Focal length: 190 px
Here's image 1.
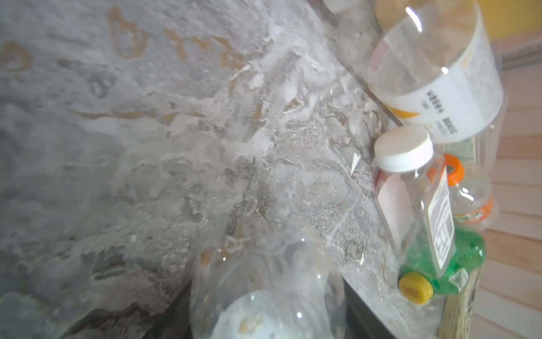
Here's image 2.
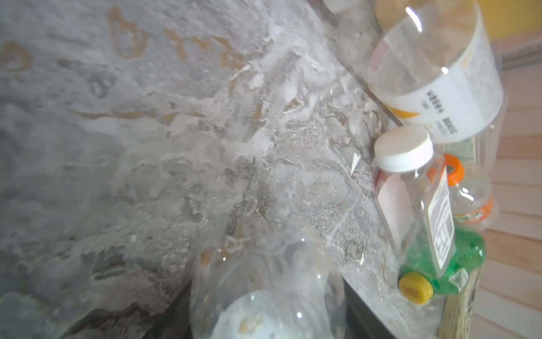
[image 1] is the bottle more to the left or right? Right
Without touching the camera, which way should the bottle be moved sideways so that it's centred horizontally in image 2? Left
